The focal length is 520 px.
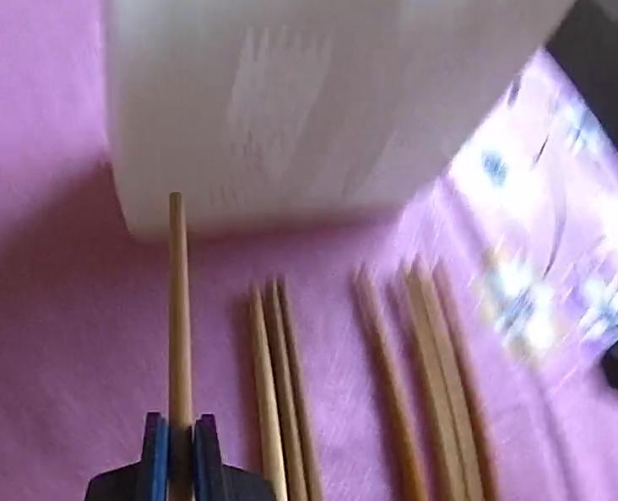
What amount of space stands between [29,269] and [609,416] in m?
0.291

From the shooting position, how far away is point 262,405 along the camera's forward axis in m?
0.179

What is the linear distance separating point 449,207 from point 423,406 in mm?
109

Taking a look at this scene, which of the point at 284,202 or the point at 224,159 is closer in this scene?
the point at 224,159

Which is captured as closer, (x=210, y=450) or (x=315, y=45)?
(x=210, y=450)

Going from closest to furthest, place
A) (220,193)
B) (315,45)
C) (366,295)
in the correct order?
(315,45), (220,193), (366,295)

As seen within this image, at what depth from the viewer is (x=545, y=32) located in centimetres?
14.7

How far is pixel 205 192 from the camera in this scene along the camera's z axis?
17.8 cm

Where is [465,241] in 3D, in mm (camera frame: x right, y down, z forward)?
(80, -6, 257)

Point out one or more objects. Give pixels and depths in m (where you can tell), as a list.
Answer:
- single wooden chopstick [180,342]
- white plastic utensil holder [291,30]: 0.123 m

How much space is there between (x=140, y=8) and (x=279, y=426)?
5.57 inches

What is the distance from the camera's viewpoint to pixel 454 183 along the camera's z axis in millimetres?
277

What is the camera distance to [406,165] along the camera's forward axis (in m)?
0.201

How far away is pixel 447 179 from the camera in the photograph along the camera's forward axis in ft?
0.907

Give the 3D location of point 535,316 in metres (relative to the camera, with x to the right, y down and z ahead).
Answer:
(0.119, 0.030, 0.250)

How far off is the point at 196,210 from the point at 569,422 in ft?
0.666

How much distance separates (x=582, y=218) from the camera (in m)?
0.310

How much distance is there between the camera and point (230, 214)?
19.6cm
